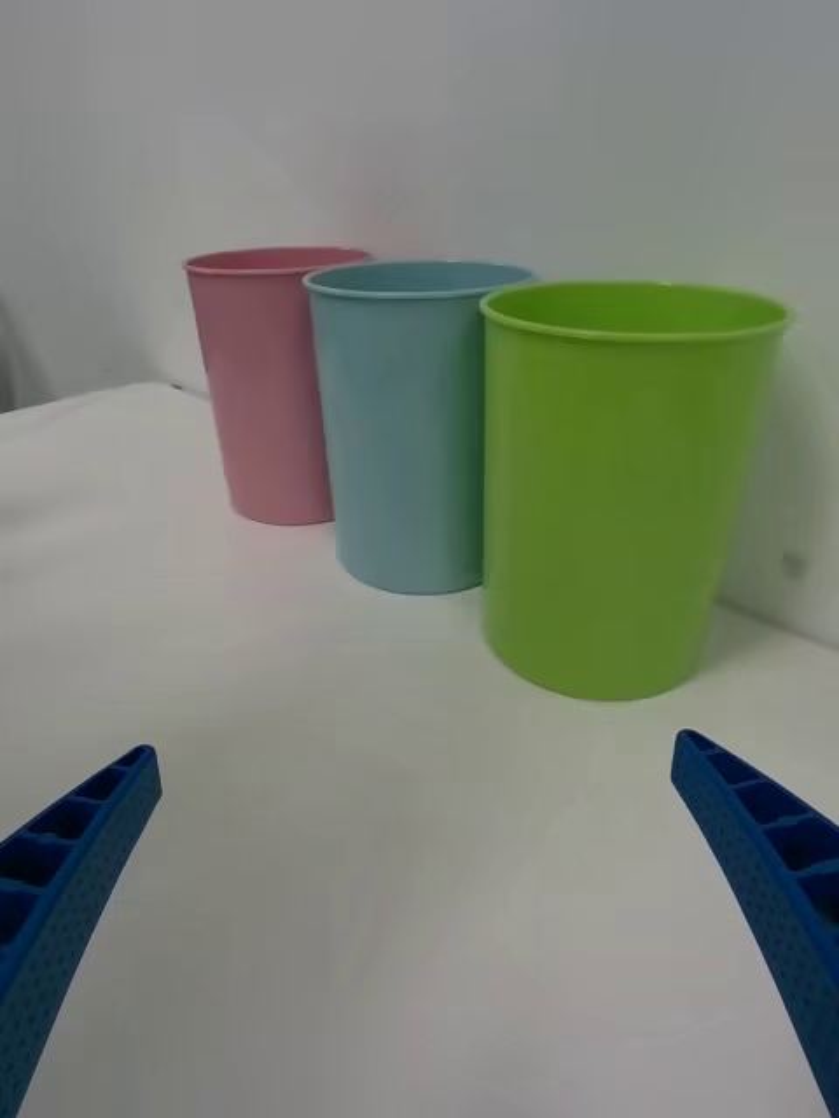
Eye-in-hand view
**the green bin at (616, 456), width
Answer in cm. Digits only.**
14.1

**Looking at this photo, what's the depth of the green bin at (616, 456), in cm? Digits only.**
34.6

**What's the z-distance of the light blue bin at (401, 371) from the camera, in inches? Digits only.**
17.2

